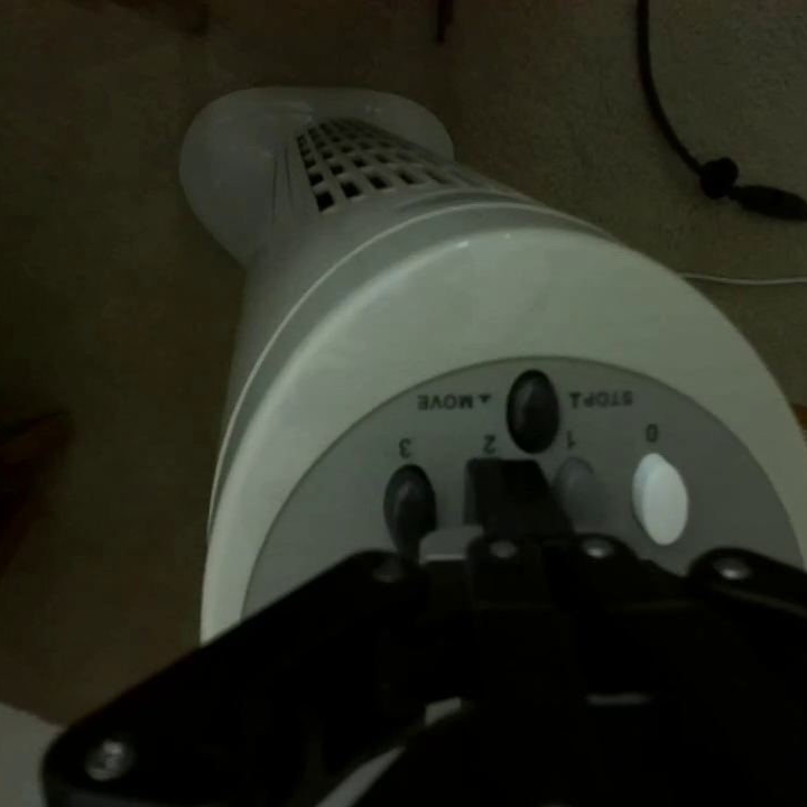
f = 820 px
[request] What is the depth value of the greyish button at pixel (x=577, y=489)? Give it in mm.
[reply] 169 mm
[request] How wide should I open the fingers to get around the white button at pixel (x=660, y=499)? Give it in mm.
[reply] 12 mm
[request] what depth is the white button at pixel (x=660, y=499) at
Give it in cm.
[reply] 17.2 cm
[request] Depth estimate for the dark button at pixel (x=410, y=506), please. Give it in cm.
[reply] 16.6 cm
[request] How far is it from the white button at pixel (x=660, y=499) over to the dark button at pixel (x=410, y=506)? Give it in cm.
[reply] 5.3 cm
